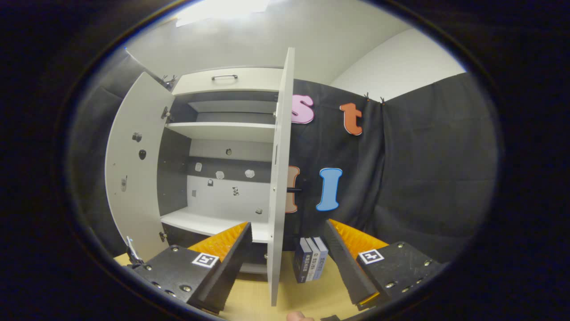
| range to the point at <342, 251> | 0.09 meters |
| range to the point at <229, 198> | 0.74 meters |
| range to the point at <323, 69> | 1.63 meters |
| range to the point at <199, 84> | 0.44 meters |
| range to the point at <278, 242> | 0.22 meters |
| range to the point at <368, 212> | 0.88 meters |
